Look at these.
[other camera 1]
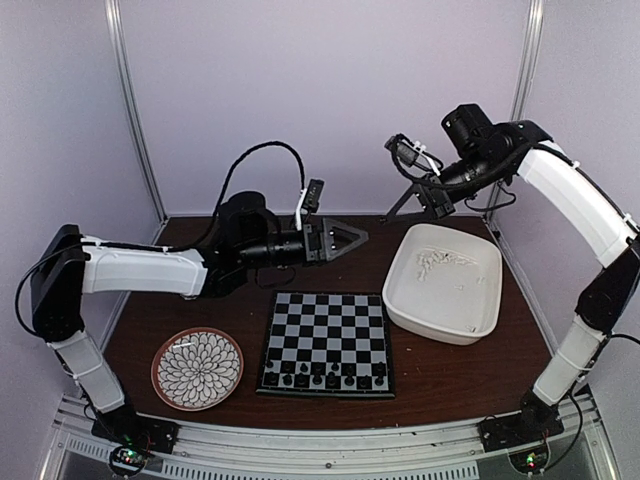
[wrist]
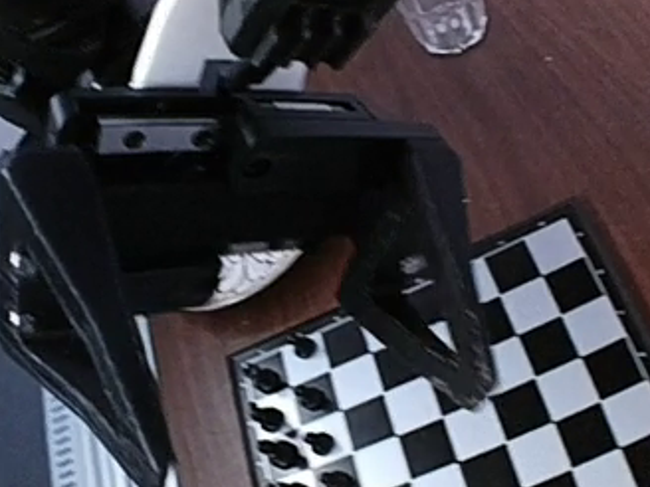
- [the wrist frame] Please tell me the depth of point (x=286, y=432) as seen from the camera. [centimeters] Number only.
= 45.1
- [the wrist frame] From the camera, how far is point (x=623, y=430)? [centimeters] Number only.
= 36.1
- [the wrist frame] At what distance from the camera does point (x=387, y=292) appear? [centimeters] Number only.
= 21.9
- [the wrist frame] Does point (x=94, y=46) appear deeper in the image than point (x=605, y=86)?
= nope
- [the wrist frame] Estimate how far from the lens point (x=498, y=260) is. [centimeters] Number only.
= 44.9
